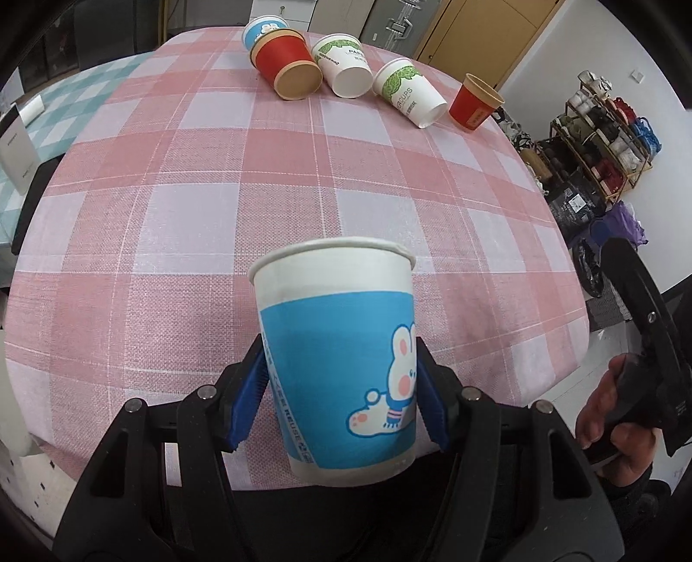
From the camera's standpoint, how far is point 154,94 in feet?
0.703

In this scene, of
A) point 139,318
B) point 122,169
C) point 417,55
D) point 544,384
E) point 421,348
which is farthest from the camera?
point 417,55

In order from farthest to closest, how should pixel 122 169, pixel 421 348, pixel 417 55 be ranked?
1. pixel 417 55
2. pixel 122 169
3. pixel 421 348

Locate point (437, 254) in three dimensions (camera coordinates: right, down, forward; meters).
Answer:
(0.087, -0.016, 0.225)

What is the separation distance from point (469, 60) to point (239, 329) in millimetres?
2741

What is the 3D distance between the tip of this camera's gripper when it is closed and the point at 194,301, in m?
0.095

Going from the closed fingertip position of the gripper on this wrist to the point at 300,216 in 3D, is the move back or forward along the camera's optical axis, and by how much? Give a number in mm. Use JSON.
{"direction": "forward", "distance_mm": 68}

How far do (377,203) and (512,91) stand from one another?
9.411 feet

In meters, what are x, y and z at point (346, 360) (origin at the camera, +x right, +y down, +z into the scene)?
(0.002, 0.028, 0.081)

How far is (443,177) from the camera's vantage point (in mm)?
279

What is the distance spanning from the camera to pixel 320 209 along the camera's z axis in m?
0.207

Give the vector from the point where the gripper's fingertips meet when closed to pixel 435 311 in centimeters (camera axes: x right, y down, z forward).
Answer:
(7.7, -0.3, 7.0)

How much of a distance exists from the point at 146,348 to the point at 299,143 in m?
0.217

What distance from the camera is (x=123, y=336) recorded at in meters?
0.125

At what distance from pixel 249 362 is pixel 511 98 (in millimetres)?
3007

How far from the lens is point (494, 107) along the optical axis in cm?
30.6

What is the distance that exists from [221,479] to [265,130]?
0.269m

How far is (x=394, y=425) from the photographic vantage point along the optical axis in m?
0.080

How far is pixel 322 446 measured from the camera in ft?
0.249

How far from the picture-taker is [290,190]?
206 mm

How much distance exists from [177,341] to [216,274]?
0.166ft

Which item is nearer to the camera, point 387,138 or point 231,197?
point 231,197

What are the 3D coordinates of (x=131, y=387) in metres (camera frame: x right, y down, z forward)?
(-0.127, 0.071, 0.114)

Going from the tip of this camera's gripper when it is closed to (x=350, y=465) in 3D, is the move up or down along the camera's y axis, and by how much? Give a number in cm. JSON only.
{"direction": "down", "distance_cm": 3.2}

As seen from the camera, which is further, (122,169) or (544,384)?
(544,384)

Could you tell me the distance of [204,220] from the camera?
174 millimetres

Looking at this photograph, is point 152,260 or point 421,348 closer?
point 421,348
